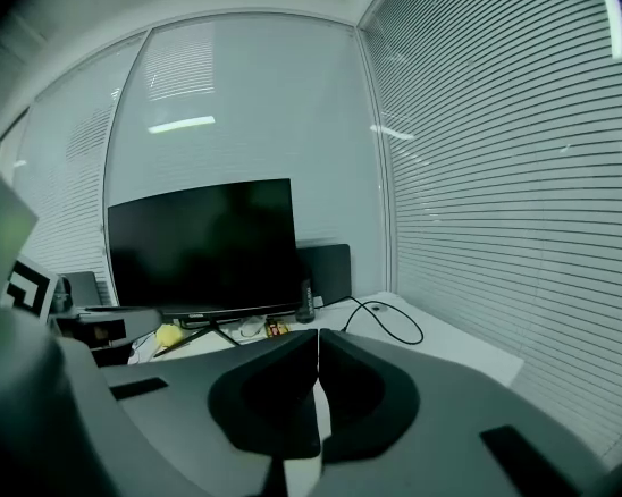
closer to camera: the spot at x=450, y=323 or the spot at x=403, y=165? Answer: The spot at x=450, y=323
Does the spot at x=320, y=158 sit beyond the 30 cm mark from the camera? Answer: Yes
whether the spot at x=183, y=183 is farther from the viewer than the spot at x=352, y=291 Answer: No
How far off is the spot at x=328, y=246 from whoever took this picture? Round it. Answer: 63 cm
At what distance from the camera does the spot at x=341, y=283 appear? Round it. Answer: 66 cm
